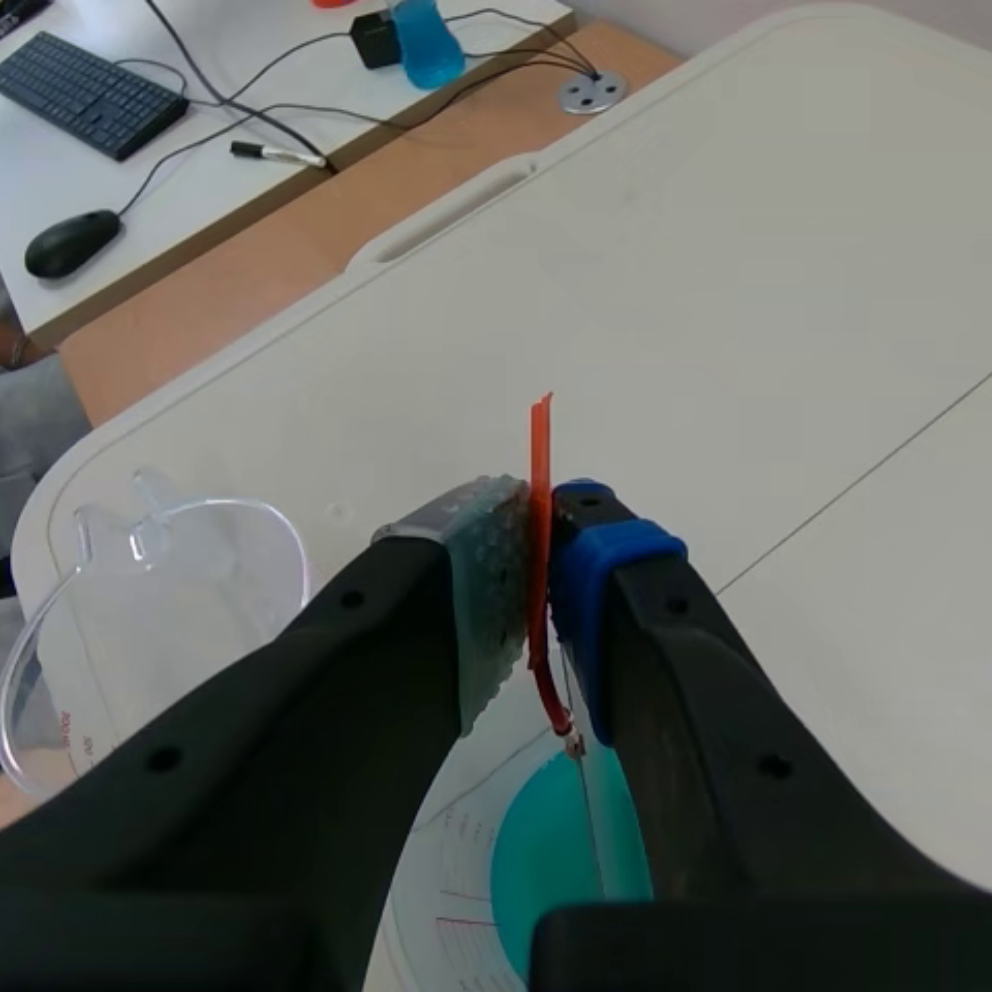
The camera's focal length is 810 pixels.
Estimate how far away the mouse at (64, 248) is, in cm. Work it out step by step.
Real size ≈ 10.1 cm
Edge pixels: (26, 267), (119, 221)
Size in the image = √((119 − 26)² + (267 − 221)²) = 104 px
Distance from the camera = focal length × real size ÷ size in the image = 810 × 10.1 ÷ 104 = 78.7 cm
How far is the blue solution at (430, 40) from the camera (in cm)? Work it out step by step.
Real size ≈ 5.6 cm
Edge pixels: (402, 50), (451, 34)
Size in the image = √((451 − 402)² + (50 − 34)²) = 52 px
Distance from the camera = focal length × real size ÷ size in the image = 810 × 5.6 ÷ 52 = 87.2 cm
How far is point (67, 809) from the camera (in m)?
0.058
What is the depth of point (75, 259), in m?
0.829
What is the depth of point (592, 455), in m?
0.337
